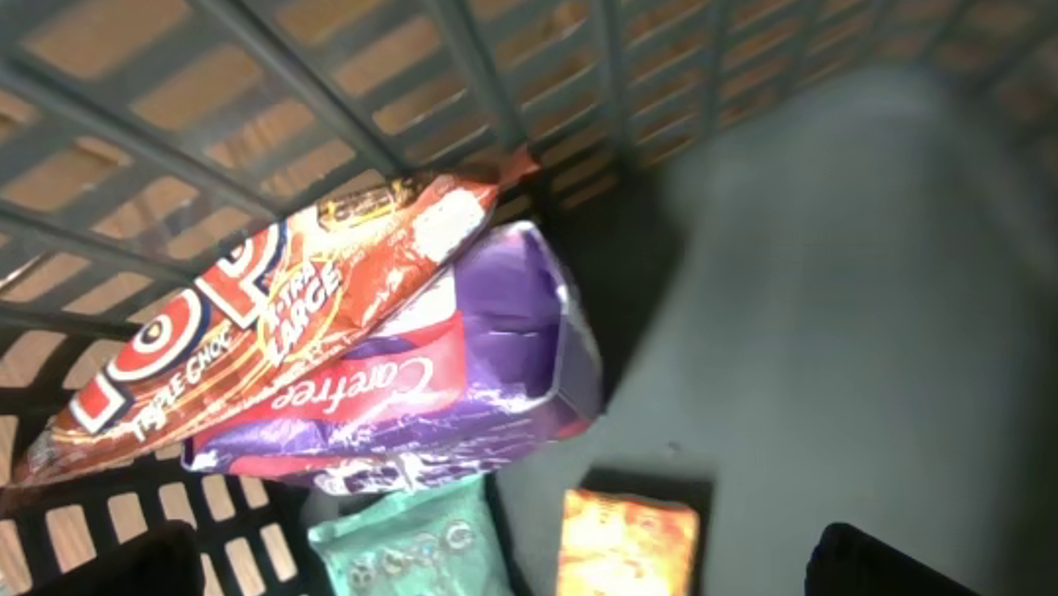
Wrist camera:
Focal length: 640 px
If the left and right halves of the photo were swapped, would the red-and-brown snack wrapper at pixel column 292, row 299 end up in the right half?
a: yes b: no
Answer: a
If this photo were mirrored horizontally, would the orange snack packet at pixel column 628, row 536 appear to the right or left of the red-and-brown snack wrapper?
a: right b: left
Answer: b
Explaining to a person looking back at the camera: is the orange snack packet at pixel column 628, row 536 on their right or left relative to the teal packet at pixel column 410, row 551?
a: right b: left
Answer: b
